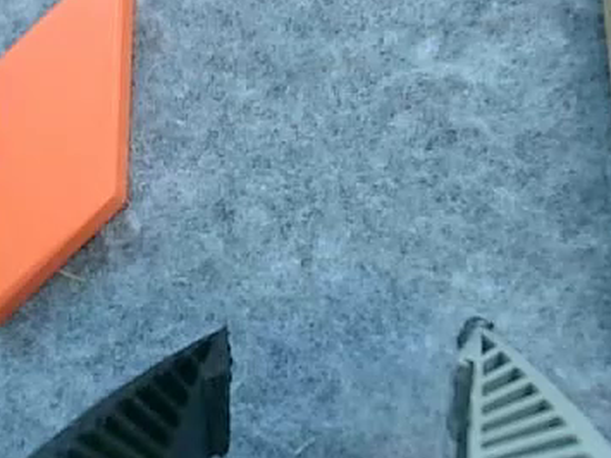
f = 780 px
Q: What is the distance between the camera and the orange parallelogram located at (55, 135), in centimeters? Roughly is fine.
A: 14 centimeters
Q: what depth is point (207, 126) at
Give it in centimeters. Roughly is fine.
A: 14 centimeters
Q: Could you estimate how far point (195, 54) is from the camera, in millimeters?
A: 147 millimeters
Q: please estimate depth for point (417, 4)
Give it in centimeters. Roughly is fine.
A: 15 centimeters
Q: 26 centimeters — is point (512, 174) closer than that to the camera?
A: yes
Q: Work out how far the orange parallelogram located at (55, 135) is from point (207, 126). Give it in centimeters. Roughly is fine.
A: 3 centimeters
